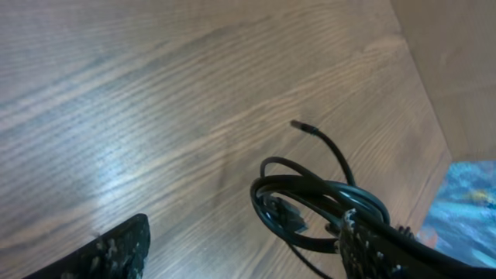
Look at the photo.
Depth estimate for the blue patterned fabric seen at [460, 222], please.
Around 33.8 in.
